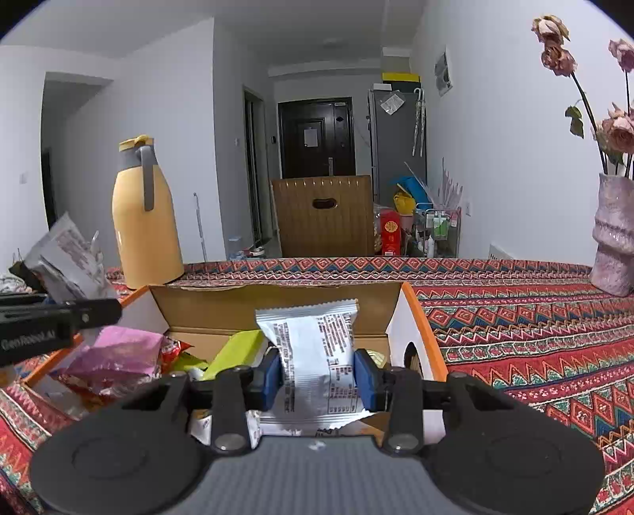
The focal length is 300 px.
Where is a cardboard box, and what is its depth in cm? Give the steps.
Position in the image: (324, 215)
Edges: (277, 219), (372, 215)
Size in pixels = √((372 − 277)² + (219 − 215)²) = 95 px
True size ≈ 37.4 cm
Depth = focal length × true size / size in pixels = 300 × 37.4 / 95 = 118.1 cm
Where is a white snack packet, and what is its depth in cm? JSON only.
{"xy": [317, 395], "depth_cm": 13.2}
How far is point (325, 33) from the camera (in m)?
2.622
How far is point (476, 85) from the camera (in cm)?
117.9
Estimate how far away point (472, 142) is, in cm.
144.5
